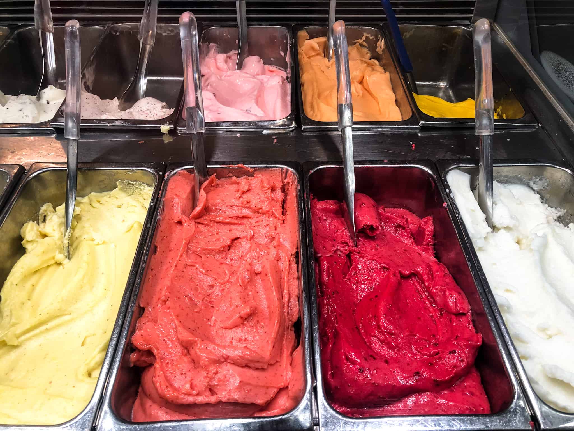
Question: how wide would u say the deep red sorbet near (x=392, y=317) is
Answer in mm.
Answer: 127 millimetres

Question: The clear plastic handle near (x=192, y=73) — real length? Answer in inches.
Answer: 4.1 inches

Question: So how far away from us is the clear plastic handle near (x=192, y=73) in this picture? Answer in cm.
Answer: 45.8 centimetres

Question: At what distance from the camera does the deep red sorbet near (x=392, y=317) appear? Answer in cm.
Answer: 44.9 centimetres

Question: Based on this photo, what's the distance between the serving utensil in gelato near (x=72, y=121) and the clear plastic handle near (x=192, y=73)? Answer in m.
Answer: 0.121 metres

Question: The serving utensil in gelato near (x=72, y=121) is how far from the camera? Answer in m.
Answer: 0.480 metres

